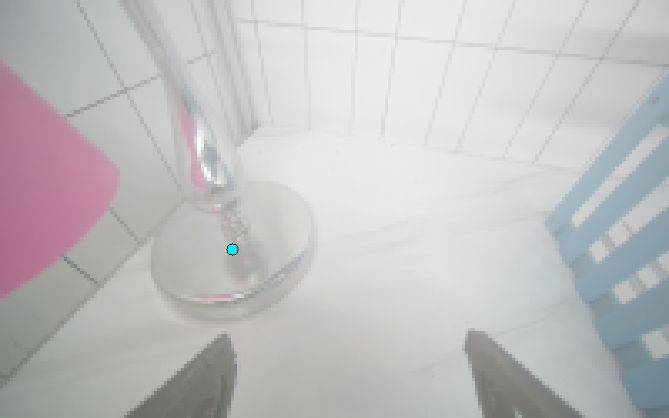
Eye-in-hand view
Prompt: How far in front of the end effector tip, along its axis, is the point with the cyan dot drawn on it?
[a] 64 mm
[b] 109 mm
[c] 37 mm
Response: [b]

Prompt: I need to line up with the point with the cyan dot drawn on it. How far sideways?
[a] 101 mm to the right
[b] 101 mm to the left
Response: [b]

